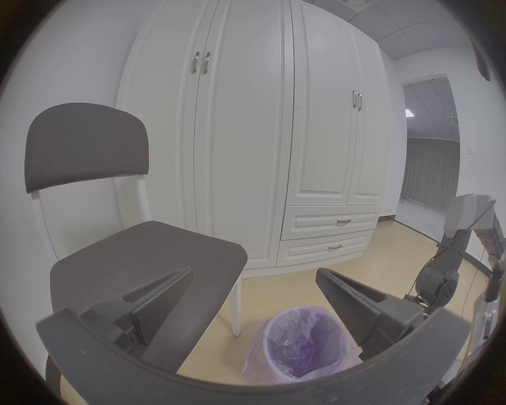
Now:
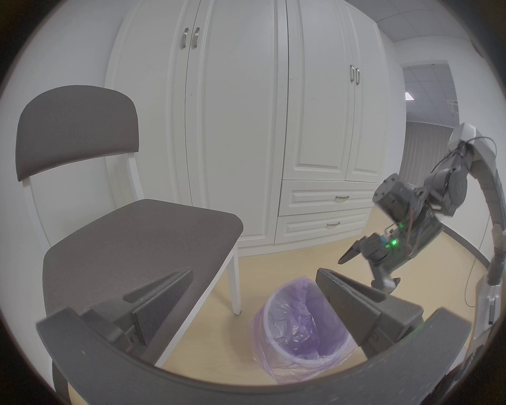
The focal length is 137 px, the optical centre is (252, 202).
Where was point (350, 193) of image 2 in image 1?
[351, 217]
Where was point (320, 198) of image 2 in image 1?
[322, 223]
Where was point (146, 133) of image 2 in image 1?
[155, 154]
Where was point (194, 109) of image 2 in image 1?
[203, 135]
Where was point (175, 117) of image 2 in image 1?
[185, 142]
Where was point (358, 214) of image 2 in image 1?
[359, 236]
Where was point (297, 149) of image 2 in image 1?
[300, 176]
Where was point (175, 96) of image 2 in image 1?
[185, 121]
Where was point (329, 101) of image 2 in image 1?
[332, 129]
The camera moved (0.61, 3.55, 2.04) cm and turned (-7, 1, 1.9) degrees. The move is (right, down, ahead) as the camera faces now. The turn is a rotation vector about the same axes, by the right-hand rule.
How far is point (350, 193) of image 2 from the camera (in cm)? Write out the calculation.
Same point in image 1: (351, 217)
Lens distortion: too large to triangulate
Depth by eye ≈ 71.5 cm
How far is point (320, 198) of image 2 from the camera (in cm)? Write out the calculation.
Same point in image 1: (322, 223)
Lens distortion: too large to triangulate
Depth by eye ≈ 68.3 cm
